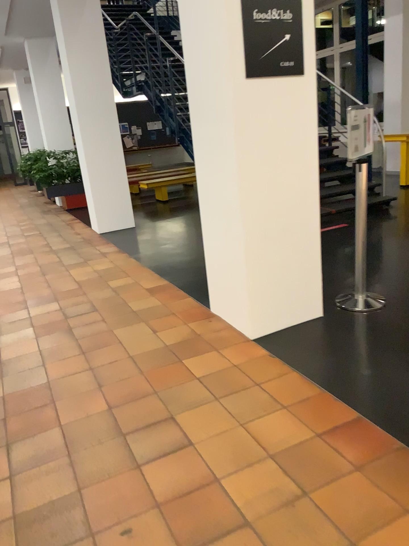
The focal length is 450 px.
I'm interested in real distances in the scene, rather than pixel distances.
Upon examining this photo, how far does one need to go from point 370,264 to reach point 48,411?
286cm

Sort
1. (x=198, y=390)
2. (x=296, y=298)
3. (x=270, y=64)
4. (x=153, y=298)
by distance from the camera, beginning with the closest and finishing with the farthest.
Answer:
(x=198, y=390) → (x=270, y=64) → (x=296, y=298) → (x=153, y=298)

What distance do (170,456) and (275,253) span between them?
144cm

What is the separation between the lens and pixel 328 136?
2869mm

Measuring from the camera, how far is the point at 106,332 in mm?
3283

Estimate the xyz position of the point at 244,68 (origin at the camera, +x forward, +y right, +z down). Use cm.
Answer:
(253, 23, -111)

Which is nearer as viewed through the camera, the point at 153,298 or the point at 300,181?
the point at 300,181

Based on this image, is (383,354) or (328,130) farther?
(328,130)

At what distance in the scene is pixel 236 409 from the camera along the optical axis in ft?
7.31

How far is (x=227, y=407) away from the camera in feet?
7.38

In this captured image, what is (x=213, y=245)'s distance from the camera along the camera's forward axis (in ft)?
10.4

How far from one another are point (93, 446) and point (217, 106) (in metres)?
1.97

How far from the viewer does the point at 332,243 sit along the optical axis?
4613mm

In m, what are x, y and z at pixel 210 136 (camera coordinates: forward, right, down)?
(2.82, 0.05, -0.81)

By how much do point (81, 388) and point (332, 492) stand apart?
4.89 ft

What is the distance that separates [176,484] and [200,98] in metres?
2.12

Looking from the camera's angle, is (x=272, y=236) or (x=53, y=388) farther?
(x=272, y=236)

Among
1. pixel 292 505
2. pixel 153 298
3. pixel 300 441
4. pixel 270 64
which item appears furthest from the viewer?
pixel 153 298

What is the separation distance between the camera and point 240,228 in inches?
108

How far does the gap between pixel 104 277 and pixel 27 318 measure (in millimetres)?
1001

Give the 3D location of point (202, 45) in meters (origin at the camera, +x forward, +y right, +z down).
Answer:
(2.62, -0.01, -1.29)

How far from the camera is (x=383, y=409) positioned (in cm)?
212

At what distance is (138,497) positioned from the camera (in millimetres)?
1763
